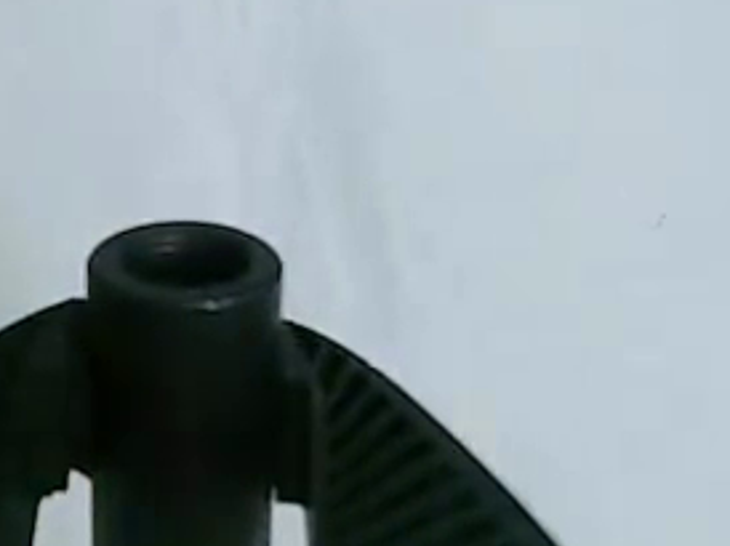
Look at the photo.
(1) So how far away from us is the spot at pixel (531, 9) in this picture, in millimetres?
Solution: 225 mm
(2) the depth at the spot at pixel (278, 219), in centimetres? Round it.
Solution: 21 cm
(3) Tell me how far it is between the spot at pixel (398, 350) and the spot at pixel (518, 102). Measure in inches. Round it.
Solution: 2 in
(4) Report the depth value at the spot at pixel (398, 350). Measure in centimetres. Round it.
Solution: 21 cm
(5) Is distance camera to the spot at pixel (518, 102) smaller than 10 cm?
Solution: No
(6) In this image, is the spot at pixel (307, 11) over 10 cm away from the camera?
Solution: Yes
